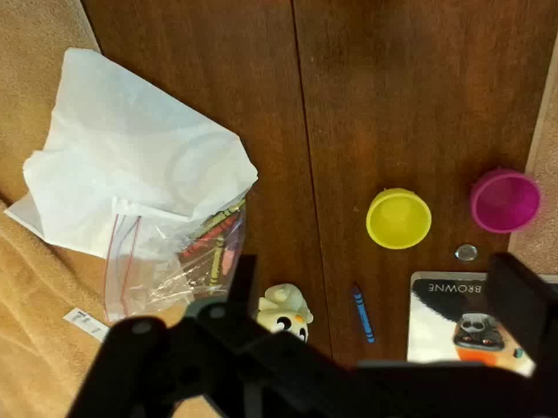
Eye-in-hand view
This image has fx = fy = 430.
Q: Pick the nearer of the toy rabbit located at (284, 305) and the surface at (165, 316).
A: the toy rabbit located at (284, 305)
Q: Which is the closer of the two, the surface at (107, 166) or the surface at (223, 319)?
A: the surface at (223, 319)
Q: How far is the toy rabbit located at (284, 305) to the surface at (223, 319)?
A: about 34.1cm
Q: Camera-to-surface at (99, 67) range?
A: about 38.8cm
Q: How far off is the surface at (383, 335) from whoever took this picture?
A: about 50.2cm
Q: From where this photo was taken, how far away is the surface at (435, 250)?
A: about 44.0cm
